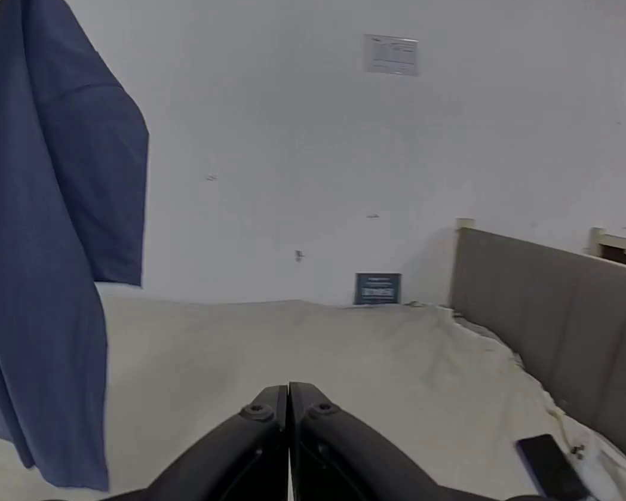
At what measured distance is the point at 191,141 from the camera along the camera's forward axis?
1178 mm

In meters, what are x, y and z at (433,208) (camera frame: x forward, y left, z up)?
(1.257, -0.466, 0.159)

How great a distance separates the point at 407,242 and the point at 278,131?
640mm

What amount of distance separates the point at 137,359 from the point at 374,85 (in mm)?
1195

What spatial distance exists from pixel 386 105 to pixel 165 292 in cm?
112.2

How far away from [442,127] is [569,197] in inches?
28.61

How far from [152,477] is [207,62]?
1.299m

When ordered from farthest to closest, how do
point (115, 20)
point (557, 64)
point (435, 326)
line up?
point (557, 64), point (115, 20), point (435, 326)

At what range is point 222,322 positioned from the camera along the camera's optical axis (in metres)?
1.016

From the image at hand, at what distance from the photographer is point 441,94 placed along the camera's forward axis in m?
1.187

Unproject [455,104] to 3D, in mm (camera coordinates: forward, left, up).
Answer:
(1195, -571, 571)

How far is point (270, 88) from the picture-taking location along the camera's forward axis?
1160 mm

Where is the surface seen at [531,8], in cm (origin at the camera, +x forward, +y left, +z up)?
(111.2, -105.4, 112.2)

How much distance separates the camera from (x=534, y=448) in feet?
1.423

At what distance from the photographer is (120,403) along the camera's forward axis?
54.2 cm

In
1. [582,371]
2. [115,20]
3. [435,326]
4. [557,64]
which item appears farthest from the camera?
[557,64]

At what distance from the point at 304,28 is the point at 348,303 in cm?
108.1

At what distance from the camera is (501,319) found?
32.62 inches

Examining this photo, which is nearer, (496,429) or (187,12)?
(496,429)

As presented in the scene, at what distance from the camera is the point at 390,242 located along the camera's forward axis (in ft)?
4.172

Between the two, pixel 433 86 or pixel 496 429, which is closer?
pixel 496 429

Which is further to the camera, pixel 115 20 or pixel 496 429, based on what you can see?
pixel 115 20

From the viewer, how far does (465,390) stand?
634mm
